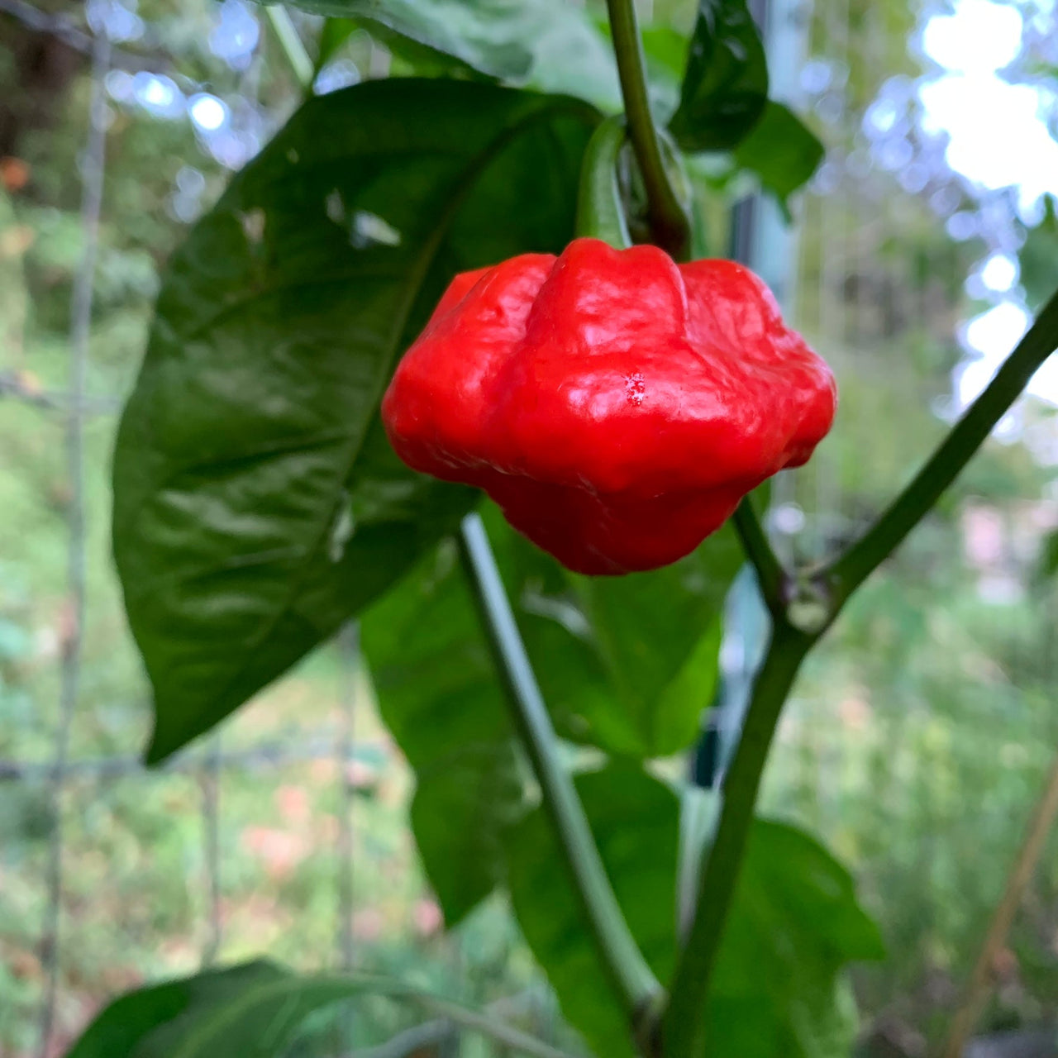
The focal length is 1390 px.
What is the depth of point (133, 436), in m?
0.16
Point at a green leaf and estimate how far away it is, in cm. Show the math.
Location: (314, 376)
Edges: (150, 756), (457, 85)
Size in the image = sqrt((457 - 150)**2 + (756 - 85)**2) = 738 px
Physical size ~ 8.9 cm
Distance = focal length * physical size / size in the image = 1390 * 8.9 / 738 = 16.8 cm
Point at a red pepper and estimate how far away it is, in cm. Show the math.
Location: (611, 400)
Edges: (388, 393), (833, 403)
Size in the image = sqrt((833 - 388)**2 + (403 - 393)**2) = 445 px
Physical size ~ 4.2 cm
Distance = focal length * physical size / size in the image = 1390 * 4.2 / 445 = 13.1 cm
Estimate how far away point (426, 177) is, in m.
0.17
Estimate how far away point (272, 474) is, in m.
0.17
